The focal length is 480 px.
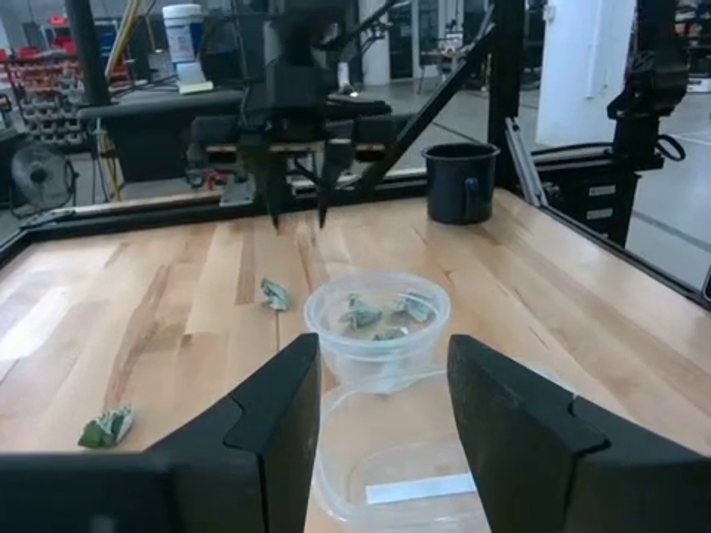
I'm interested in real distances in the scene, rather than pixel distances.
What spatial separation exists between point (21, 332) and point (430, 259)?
430 mm

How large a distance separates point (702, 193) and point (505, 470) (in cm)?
317.7

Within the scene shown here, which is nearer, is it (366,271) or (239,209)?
(366,271)

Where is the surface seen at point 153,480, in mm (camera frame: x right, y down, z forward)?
(-15, 16, 34)

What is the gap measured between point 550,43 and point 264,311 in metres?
3.265

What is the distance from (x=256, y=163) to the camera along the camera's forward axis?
1.451 feet

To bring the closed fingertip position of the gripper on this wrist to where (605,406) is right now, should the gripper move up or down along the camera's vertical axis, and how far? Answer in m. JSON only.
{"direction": "down", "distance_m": 0.075}

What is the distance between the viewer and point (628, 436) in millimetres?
63

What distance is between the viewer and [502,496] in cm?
7.9

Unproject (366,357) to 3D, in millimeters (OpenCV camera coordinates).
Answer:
(7, 64, 337)

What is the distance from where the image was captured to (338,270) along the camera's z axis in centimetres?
54.1

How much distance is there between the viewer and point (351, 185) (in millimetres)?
737

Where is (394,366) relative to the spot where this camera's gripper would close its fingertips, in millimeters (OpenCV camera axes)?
(21, 52, 240)

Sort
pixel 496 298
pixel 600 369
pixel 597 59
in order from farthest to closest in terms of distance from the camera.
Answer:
1. pixel 597 59
2. pixel 496 298
3. pixel 600 369

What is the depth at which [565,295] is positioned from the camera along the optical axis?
461 millimetres

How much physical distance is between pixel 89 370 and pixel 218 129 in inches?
9.49

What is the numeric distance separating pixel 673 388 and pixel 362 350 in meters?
0.219

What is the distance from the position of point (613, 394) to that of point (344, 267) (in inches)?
11.69

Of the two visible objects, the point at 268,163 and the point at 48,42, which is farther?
the point at 48,42

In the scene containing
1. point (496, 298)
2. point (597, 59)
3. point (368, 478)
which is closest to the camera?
point (368, 478)

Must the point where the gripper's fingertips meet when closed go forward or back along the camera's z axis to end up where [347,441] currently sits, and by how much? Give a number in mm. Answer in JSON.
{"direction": "forward", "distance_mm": 201}

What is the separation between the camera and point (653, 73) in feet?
2.381

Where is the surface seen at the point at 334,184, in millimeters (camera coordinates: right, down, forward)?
(-21, -77, 449)

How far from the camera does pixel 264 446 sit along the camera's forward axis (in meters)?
0.059

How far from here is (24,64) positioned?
3.266m

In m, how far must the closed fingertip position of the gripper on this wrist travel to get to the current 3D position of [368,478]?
0.204
